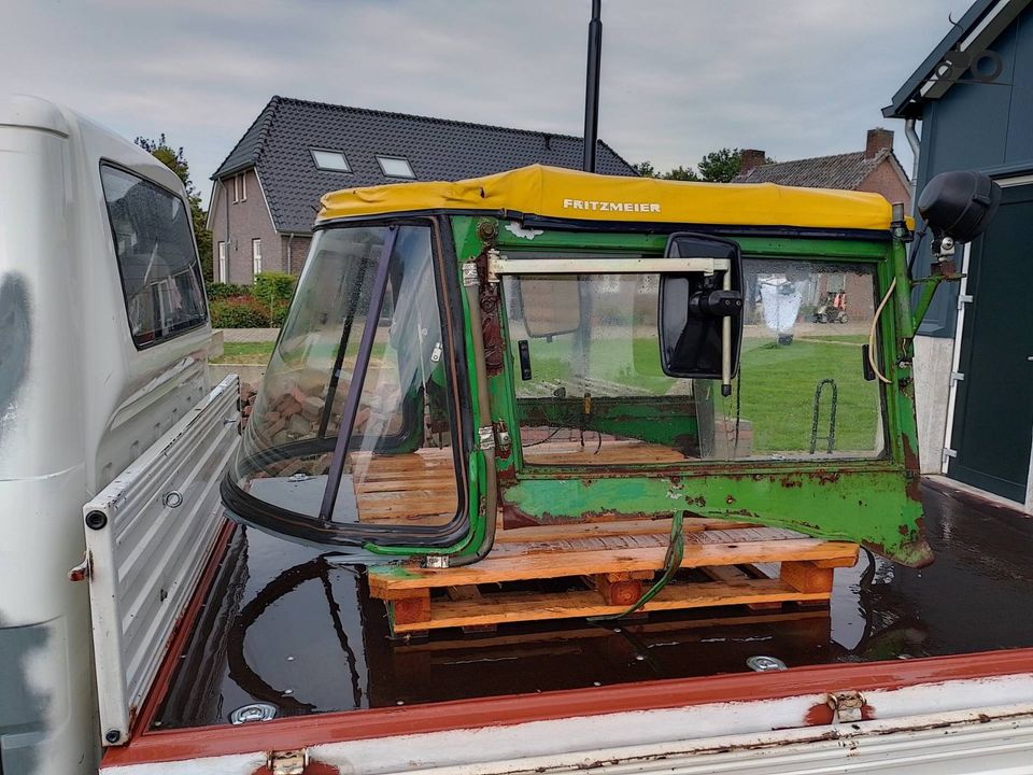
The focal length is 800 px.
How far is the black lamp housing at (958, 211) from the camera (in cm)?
252.3
